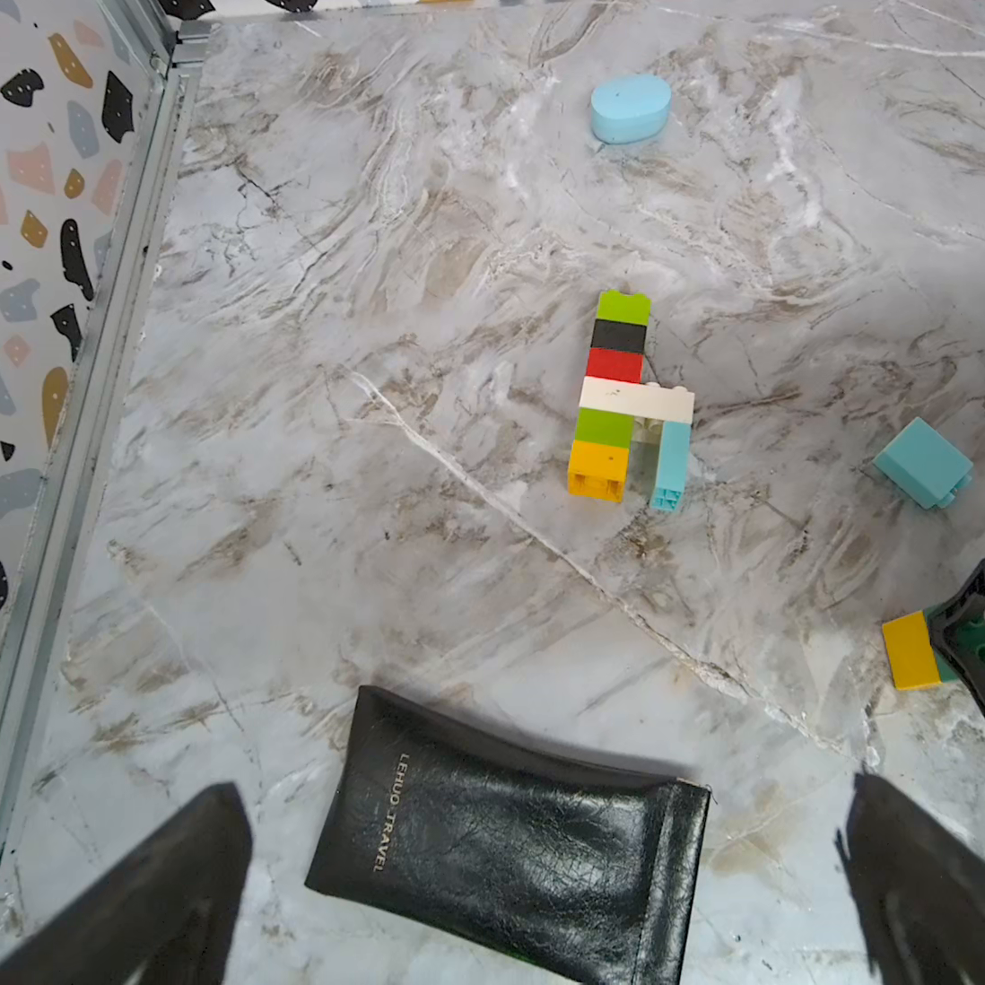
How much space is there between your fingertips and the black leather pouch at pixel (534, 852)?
About 21.6 centimeters.
